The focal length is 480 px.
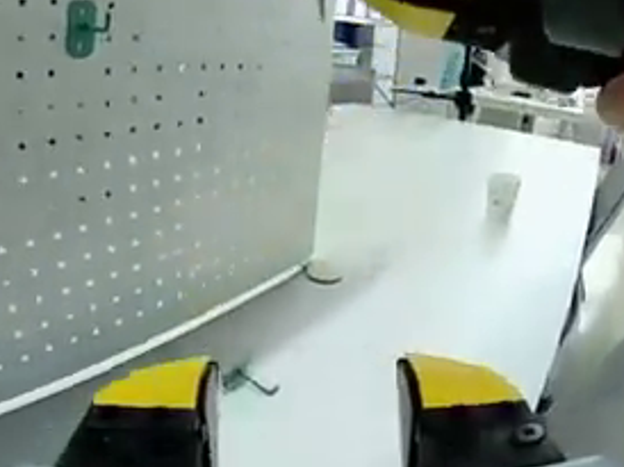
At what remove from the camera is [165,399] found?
0.094 meters

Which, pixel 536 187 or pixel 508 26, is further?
pixel 536 187

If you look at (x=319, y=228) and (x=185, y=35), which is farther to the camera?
(x=319, y=228)

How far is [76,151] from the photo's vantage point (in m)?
0.337

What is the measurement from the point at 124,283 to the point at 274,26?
0.303 meters

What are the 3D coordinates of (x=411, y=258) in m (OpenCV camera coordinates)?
(0.150, 0.041, 0.730)

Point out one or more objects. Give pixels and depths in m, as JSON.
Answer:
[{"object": "small white cup", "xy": [504, 194], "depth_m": 0.887}, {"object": "green hook", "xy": [89, 30], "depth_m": 0.307}, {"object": "white table", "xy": [408, 265], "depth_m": 0.711}]

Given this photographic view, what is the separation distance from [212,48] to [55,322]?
0.935 ft

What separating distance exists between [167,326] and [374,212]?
511mm

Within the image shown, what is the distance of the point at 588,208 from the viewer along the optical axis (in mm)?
1005

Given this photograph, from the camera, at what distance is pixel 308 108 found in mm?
572

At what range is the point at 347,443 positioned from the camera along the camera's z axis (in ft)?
1.262

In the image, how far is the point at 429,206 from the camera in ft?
3.143

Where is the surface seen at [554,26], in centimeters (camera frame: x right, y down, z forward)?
(6.7, -5.3, 11.1)

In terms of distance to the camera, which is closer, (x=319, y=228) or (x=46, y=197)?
(x=46, y=197)

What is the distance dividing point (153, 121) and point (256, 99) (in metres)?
0.134

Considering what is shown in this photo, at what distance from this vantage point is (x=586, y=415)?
1.115ft

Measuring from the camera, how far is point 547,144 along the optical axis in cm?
170.8
